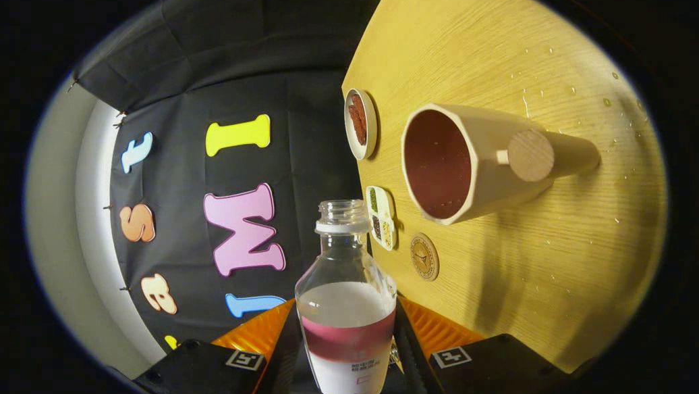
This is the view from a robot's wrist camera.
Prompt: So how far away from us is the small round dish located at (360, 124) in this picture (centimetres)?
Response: About 55.7 cm

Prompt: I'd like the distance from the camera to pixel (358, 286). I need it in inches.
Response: About 4.2 in

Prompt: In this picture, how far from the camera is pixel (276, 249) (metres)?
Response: About 0.737 m

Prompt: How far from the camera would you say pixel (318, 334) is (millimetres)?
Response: About 100 mm

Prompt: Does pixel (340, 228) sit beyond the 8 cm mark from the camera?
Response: Yep

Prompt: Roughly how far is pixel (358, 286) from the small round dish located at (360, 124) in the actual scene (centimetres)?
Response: About 52.8 cm

